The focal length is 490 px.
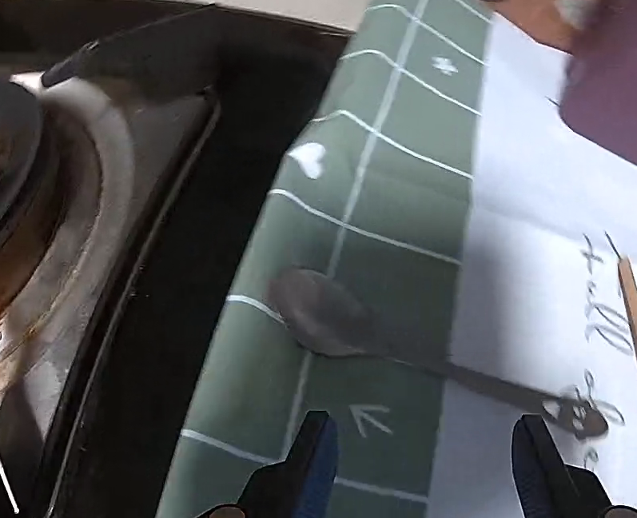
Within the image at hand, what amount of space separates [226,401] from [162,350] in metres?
0.032

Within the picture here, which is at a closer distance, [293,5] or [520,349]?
[520,349]

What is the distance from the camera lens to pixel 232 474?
13.3 cm

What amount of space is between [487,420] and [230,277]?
0.105 m

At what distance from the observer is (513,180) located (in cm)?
22.2

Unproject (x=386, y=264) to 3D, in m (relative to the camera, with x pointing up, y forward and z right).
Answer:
(-0.002, 0.186, 0.026)

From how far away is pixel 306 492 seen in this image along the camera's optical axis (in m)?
0.087

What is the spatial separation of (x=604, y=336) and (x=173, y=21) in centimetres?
22.3

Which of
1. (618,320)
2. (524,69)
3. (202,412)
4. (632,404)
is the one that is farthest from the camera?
(524,69)

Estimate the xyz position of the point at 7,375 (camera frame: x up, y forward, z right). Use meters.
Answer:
(-0.036, 0.143, -0.111)

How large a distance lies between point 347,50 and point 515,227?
12.5 cm

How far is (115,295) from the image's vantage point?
6.46 inches

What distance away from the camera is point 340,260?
0.182 m

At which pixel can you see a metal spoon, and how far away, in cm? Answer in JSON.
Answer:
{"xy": [339, 314], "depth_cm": 17.0}

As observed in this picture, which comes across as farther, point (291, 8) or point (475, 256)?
point (291, 8)

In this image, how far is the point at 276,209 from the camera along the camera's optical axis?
18.4 cm

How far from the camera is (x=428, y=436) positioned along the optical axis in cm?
15.5

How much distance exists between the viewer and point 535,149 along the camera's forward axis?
0.780 ft
